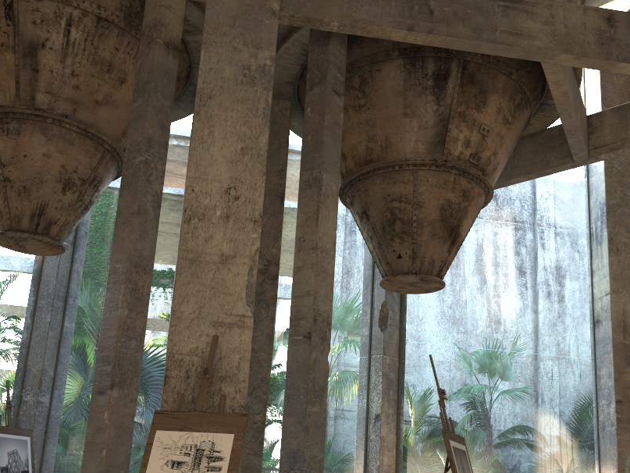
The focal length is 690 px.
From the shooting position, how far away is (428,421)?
48319 mm

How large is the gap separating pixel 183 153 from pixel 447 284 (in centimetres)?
2148

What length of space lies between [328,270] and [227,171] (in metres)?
1.93

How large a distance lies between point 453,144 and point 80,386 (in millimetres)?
33188

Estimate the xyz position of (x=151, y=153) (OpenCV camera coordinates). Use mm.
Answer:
(-1682, -844, 7103)

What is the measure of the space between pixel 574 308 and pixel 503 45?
50.1 metres

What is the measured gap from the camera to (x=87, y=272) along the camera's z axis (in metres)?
42.7

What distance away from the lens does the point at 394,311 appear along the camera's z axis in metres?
11.3

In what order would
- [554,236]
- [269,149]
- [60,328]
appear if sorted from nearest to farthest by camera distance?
[269,149] < [60,328] < [554,236]

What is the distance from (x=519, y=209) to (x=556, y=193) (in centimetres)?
322

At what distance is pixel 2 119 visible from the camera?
7692 mm

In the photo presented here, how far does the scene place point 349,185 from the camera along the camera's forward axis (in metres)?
8.90

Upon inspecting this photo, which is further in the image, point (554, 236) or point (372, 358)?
point (554, 236)

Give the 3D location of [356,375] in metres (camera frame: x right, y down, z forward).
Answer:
(2.67, 8.99, 43.72)

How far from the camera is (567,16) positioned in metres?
7.78

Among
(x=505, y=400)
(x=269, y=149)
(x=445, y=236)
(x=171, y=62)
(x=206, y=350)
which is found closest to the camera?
(x=206, y=350)

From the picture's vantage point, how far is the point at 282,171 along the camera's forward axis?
954 cm

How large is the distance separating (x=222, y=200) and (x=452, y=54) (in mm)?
3982

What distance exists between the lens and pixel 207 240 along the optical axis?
534 centimetres

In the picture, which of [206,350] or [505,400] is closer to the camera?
[206,350]

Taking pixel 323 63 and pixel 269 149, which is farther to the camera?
pixel 269 149

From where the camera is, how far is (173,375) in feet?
16.2

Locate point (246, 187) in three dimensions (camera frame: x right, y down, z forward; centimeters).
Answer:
(-55, -38, 555)
